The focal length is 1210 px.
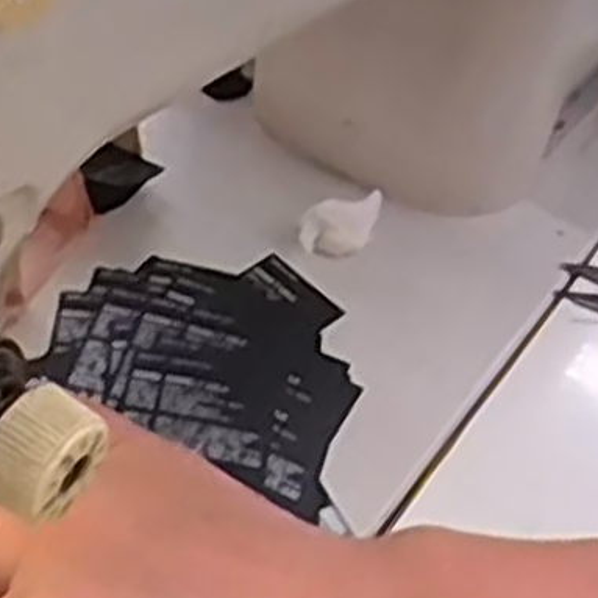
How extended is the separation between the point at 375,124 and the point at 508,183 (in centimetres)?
5.4

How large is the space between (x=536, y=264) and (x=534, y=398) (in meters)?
0.06

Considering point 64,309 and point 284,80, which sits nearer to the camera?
point 64,309

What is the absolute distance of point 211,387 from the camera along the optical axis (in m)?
0.36

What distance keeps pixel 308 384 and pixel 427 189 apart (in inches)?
4.08

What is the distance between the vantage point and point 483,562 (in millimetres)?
277

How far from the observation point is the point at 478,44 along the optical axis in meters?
0.39

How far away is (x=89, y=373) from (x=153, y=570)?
0.12m

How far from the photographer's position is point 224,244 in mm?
407

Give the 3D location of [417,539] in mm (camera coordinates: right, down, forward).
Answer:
(28, 56, 282)

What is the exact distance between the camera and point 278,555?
0.27 meters

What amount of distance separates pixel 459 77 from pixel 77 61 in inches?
9.23

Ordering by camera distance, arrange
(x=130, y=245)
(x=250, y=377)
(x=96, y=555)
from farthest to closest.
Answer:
(x=130, y=245) > (x=250, y=377) > (x=96, y=555)

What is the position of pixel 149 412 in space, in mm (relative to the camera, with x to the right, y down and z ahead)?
(-43, 32, 349)

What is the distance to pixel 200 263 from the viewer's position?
39.9cm

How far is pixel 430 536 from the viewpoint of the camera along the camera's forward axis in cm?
28.3

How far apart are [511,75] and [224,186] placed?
0.355 feet

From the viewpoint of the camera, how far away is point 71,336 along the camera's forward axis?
36.8cm

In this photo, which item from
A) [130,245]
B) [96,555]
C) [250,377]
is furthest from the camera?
[130,245]

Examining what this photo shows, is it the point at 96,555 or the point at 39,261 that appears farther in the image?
the point at 39,261

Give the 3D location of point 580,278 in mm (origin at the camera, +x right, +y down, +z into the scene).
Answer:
(97, -7, 415)

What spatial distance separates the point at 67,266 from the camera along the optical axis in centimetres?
38.9

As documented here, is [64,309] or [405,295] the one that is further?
[405,295]
